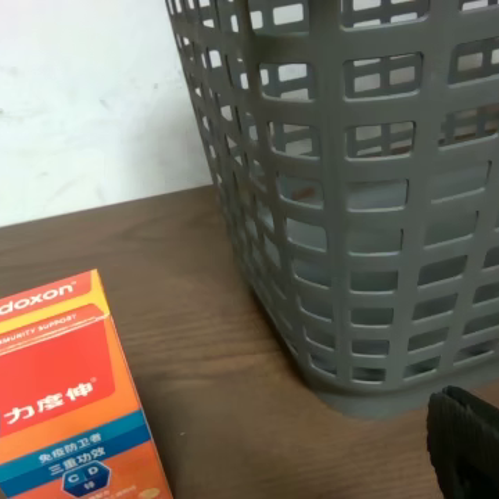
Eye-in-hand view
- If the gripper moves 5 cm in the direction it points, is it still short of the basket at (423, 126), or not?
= Yes
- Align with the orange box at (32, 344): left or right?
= left
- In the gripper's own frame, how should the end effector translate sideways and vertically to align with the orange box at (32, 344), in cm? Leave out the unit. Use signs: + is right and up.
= (-6.7, -3.3)
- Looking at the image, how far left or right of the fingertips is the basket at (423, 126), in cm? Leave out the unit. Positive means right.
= 7.5
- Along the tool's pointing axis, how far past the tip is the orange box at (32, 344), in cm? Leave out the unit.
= 6.4
